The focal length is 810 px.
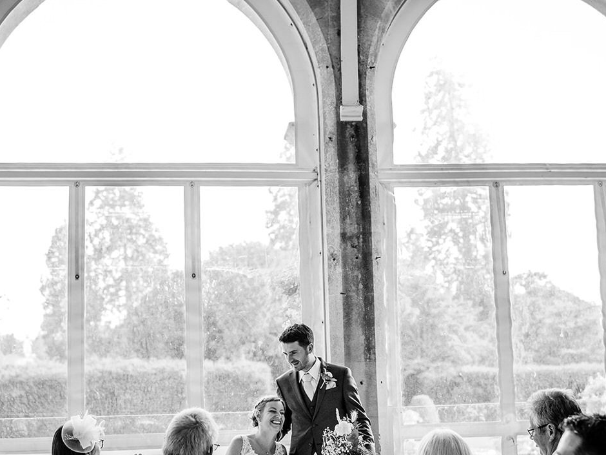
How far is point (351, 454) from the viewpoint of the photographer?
13.5 feet

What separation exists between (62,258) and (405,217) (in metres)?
2.99

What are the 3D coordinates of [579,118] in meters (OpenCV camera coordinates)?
(2.60, -1.02, 7.74)

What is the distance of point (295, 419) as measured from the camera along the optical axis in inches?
215

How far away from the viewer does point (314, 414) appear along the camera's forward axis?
543 cm

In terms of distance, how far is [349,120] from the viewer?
6858 mm

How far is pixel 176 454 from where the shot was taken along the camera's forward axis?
317 centimetres

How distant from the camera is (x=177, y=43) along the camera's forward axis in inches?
290

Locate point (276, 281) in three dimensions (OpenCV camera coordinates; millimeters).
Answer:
(-227, 470, 7032)

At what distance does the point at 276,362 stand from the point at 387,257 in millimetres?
1326

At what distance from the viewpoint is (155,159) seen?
23.5ft

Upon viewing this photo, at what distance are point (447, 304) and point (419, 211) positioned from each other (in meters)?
0.86

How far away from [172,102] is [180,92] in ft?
0.39

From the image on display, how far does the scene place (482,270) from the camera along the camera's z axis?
721 cm

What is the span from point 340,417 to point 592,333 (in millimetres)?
2981

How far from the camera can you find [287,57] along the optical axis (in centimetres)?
733

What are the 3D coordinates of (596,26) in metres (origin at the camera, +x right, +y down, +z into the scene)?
(2.80, -1.92, 7.87)

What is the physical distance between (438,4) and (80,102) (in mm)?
3392
